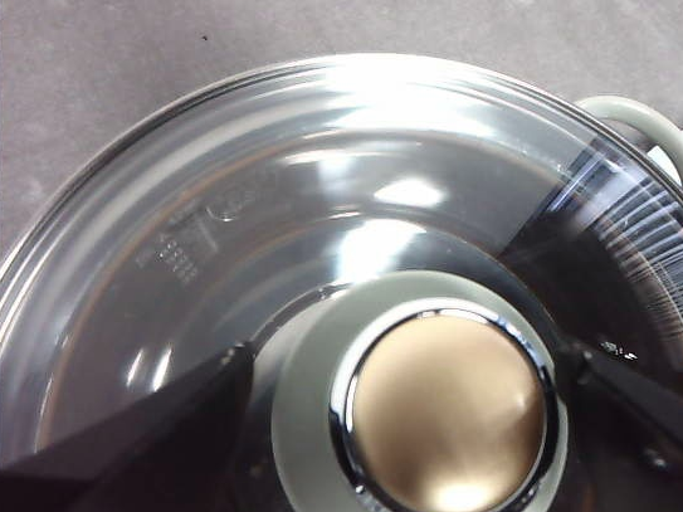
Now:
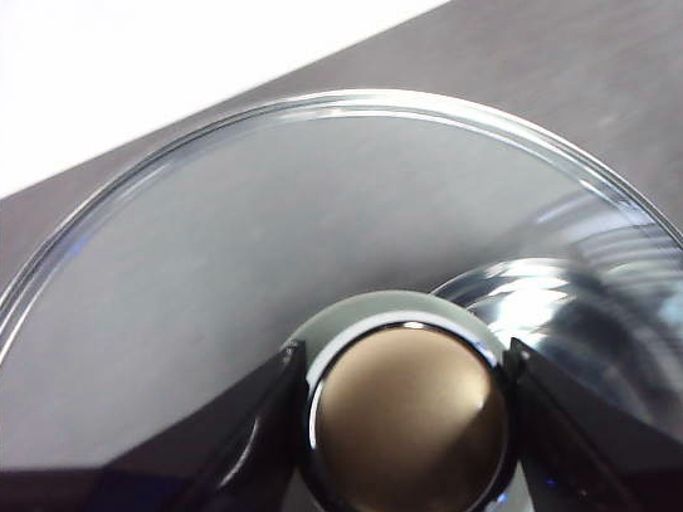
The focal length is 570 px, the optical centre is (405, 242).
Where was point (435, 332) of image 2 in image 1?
moved
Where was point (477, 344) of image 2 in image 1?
moved
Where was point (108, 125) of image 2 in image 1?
out of view
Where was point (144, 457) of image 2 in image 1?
on the gripper
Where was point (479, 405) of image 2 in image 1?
moved
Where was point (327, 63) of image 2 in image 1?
out of view
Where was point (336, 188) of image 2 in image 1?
out of view
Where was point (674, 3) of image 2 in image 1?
out of view
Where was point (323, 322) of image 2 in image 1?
moved
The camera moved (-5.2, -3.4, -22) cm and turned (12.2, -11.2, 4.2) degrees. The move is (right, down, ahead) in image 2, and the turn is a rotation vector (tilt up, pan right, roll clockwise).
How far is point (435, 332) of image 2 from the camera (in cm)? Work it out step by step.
Match in image 1: it moved, so can't triangulate
Depth by eye ~ 11.2 cm
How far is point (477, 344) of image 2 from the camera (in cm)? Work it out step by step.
Match in image 1: it moved, so can't triangulate
Depth by eye ~ 11.3 cm
